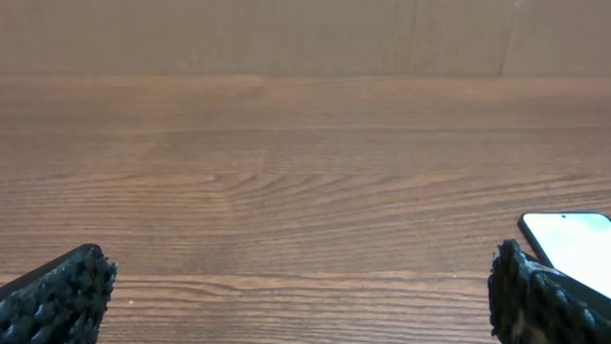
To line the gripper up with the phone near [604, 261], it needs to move 22.8 cm to the right.
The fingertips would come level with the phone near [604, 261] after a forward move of 15.7 cm.
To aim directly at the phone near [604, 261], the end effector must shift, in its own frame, down.
